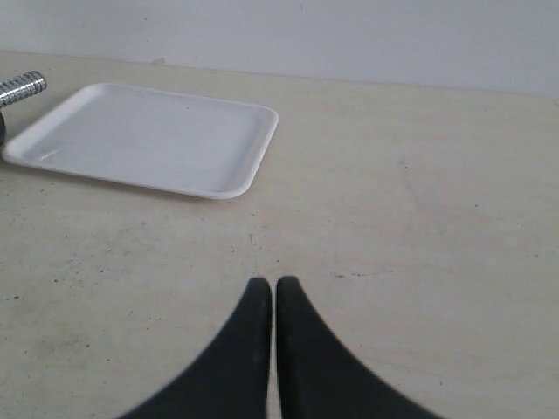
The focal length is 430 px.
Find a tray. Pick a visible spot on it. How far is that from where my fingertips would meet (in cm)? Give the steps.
Where the fingertips would meet: pixel (276, 305), depth ≈ 12.0 cm
Tray: pixel (254, 167), depth ≈ 44.9 cm
Forward = object depth - fingertip depth = 44.9 - 12.0 = 32.9 cm
Right of the fingertips ≈ -2.4 cm
Down from the fingertips ≈ -5.7 cm
Distance = sqrt(forward^2 + right^2 + down^2) = sqrt(32.9^2 + (-2.4)^2 + (-5.7)^2) = 33.5 cm
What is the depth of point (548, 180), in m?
0.464
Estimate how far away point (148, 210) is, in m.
0.391
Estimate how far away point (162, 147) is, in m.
0.477
